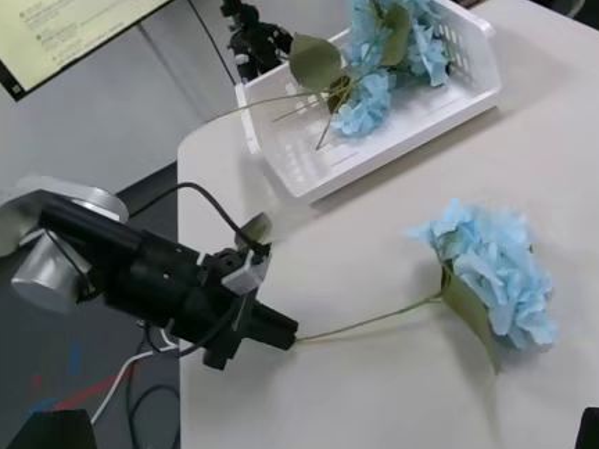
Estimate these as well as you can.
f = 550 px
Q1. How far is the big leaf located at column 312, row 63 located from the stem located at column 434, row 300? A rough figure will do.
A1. The stem located at column 434, row 300 lies at a distance from the big leaf located at column 312, row 63 of about 49 centimeters.

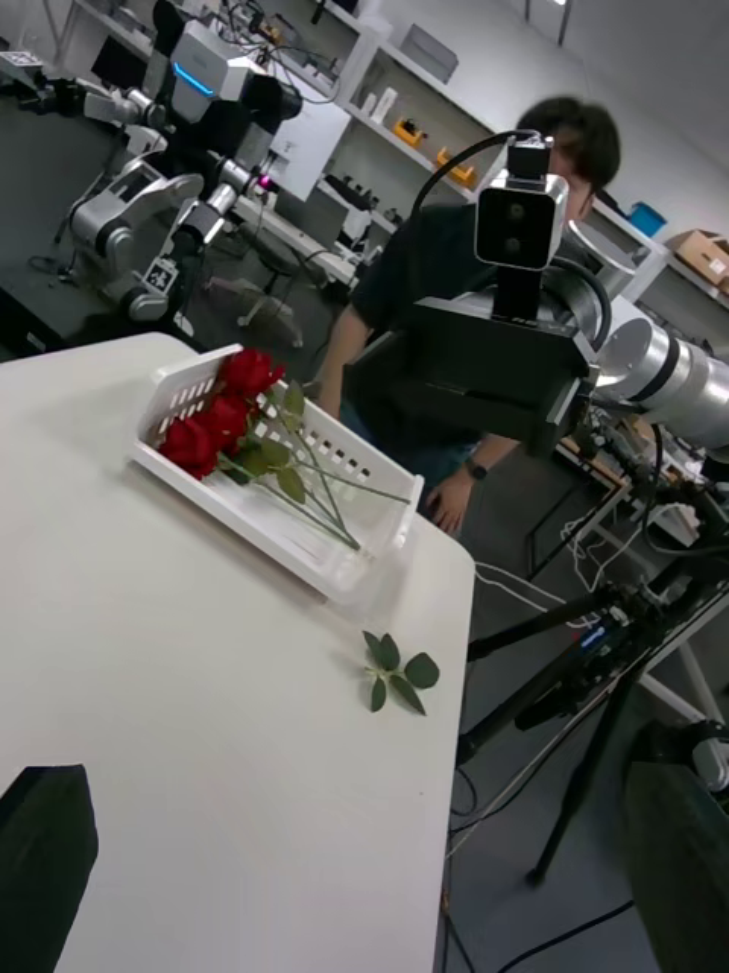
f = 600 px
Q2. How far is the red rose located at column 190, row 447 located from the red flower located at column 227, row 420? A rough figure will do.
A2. The red flower located at column 227, row 420 lies at a distance from the red rose located at column 190, row 447 of about 7 centimeters.

